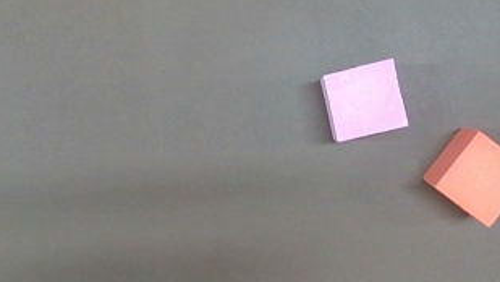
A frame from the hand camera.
<question>Were the orange block seen at (474, 170) and the pink block seen at (363, 94) swapped, would the camera then see the pink block seen at (363, 94) to the right or left of the orange block seen at (474, 170)?
(1) right
(2) left</question>
<answer>1</answer>
<question>Suppose the orange block seen at (474, 170) is pushed on its left side, camera view. Does it slide toward the pink block seen at (363, 94)?
(1) no
(2) yes</question>
<answer>1</answer>
